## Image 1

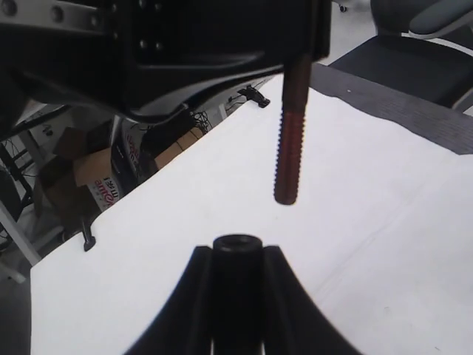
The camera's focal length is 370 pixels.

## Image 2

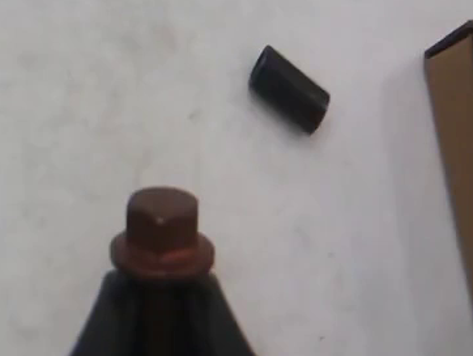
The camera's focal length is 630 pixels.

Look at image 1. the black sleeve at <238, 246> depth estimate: 4 inches.
